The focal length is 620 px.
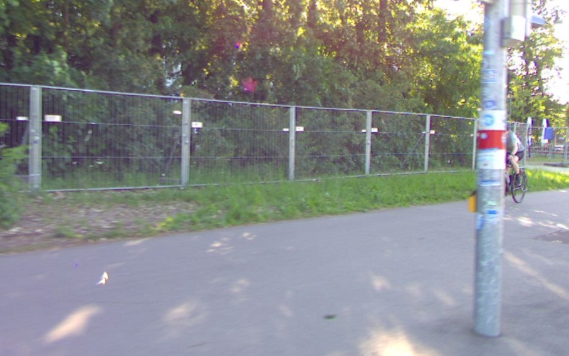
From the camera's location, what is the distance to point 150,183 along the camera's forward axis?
12114mm

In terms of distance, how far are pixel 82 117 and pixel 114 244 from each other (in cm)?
512

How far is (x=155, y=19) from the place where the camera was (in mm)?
16292

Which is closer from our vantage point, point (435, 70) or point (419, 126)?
point (435, 70)

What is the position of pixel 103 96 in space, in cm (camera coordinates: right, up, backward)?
(-389, 169, -1297)

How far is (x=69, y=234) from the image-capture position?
7.32 m

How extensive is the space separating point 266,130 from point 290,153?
1076 millimetres

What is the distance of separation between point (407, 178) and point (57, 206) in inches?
421

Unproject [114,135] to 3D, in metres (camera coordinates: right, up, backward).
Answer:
(-3.61, 0.87, -12.90)

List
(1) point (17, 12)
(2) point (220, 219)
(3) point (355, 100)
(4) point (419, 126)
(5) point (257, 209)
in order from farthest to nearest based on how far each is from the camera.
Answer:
(4) point (419, 126) > (3) point (355, 100) > (1) point (17, 12) > (5) point (257, 209) > (2) point (220, 219)

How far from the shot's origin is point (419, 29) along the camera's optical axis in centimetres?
2636

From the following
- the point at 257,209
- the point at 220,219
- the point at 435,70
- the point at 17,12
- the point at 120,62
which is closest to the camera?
the point at 220,219

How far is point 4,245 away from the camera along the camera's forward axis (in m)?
6.50

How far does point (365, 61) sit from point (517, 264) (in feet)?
49.9

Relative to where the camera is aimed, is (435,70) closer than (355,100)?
No

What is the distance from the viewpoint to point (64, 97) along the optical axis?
1117 centimetres

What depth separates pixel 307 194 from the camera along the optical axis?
1274 centimetres

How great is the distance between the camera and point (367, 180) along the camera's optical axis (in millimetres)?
16122

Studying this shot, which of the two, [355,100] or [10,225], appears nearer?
[10,225]

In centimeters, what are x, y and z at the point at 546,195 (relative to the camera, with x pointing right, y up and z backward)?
(590, -37, -1603)

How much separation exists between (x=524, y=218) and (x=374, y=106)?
9426mm

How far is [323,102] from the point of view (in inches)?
776

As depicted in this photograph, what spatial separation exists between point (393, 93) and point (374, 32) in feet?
7.31
